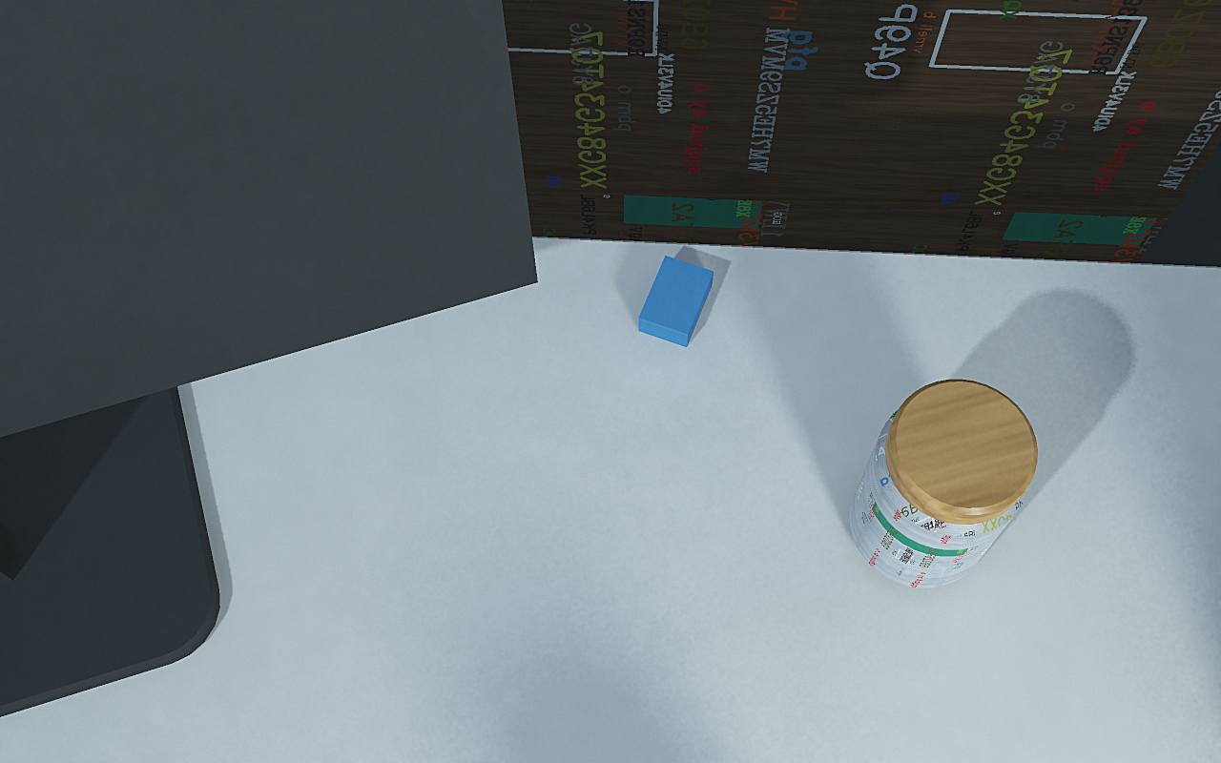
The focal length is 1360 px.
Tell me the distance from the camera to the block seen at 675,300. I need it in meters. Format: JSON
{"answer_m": 0.63}
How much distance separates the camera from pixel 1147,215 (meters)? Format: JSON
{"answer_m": 1.18}
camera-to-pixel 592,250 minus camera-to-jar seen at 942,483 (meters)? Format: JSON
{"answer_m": 0.16}
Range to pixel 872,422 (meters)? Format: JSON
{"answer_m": 0.62}
